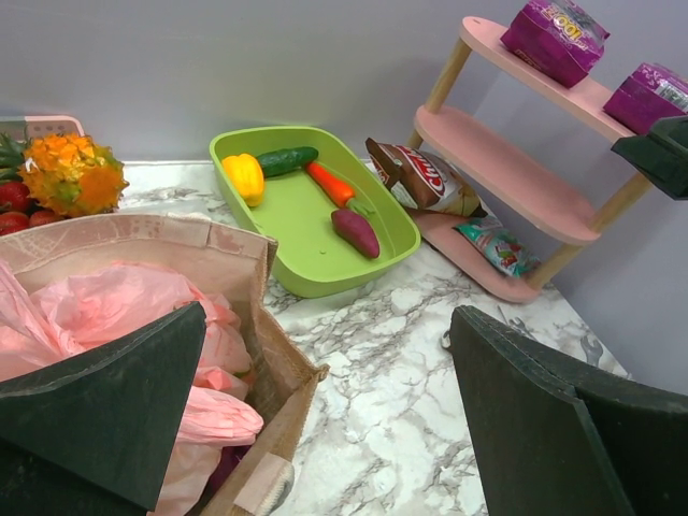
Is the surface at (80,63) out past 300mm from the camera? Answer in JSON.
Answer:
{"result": true}
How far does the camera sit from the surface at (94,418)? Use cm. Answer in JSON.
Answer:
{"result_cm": 9.1}
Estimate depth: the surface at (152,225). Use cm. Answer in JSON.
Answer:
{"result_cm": 36.5}
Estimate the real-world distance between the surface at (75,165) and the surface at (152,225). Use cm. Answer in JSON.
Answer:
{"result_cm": 18.6}
